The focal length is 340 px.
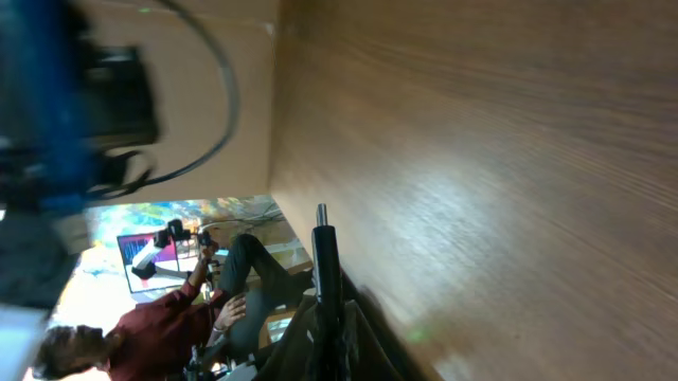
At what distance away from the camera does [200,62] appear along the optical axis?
0.705 metres

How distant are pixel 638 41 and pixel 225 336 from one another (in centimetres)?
157.3

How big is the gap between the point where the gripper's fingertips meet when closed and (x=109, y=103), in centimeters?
16.6

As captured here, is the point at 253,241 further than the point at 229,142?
Yes

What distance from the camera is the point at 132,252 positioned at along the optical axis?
225.0 centimetres

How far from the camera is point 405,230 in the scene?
0.401 metres

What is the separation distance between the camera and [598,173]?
0.219 metres

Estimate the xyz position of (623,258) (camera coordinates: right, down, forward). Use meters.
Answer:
(0.179, 0.042, 0.212)

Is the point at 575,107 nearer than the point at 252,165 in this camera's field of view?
Yes

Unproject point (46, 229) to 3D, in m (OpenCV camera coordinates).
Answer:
(-0.196, 0.026, 0.230)

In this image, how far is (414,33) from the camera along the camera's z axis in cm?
35.5

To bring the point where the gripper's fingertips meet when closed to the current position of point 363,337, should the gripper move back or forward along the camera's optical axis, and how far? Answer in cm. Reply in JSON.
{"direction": "back", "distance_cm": 2.5}

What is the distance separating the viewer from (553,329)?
25.5 cm

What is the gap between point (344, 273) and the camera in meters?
0.551

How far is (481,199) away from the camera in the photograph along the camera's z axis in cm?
30.2

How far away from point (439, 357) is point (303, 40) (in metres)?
0.534

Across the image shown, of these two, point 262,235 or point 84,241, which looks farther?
point 262,235

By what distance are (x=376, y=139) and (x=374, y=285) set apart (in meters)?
0.199

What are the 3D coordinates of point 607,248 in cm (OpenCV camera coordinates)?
(17.4, 3.7, 21.9)

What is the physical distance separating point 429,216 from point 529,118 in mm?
142

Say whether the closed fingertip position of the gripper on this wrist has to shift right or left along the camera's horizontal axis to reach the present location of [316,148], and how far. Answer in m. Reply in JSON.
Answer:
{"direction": "left", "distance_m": 0.035}

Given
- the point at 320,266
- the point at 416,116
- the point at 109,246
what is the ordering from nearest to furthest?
the point at 320,266 → the point at 416,116 → the point at 109,246

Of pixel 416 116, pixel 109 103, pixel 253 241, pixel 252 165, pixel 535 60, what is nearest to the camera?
pixel 109 103

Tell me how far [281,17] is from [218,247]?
64.63 inches

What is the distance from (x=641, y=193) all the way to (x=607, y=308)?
3.09 inches

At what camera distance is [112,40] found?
0.632 m

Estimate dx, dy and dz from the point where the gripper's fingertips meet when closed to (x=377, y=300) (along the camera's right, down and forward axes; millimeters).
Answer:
(57, 116, 377)
